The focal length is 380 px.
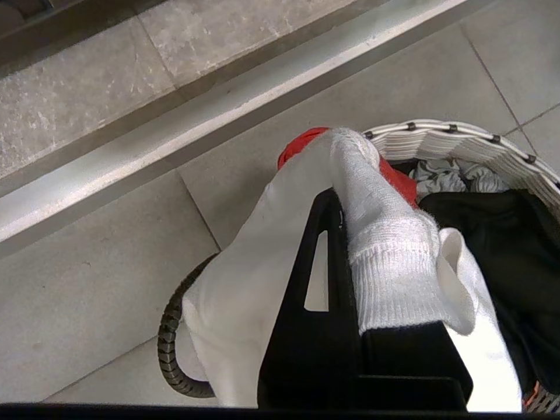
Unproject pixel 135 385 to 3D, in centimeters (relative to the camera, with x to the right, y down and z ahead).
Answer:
(-24.8, 30.1, 66.3)

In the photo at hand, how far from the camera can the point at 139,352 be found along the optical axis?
0.67 meters

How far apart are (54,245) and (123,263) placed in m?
0.12

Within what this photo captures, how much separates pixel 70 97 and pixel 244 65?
0.18 meters

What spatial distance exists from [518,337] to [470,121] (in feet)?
1.55

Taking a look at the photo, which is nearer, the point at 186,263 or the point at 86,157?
the point at 86,157

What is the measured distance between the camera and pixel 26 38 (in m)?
0.37

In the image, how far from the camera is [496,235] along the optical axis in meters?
0.34

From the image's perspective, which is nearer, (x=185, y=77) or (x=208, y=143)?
(x=185, y=77)

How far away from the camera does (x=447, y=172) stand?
0.42 m

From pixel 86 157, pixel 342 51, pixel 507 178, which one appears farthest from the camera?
pixel 342 51

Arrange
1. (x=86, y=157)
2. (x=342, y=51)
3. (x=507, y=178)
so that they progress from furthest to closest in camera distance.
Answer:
(x=342, y=51)
(x=86, y=157)
(x=507, y=178)

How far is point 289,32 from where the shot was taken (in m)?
0.42

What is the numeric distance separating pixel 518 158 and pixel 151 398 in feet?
2.17

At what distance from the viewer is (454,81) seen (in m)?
0.69

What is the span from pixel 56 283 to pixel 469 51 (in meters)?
0.85

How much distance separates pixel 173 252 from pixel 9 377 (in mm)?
338

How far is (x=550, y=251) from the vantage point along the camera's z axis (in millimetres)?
328

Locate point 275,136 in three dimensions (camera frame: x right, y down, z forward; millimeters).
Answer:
(-8, -132, 687)

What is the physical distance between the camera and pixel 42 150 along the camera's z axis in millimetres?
407

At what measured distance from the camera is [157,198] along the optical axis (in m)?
0.68

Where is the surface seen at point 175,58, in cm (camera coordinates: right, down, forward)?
(-11.0, -16.1, 41.2)
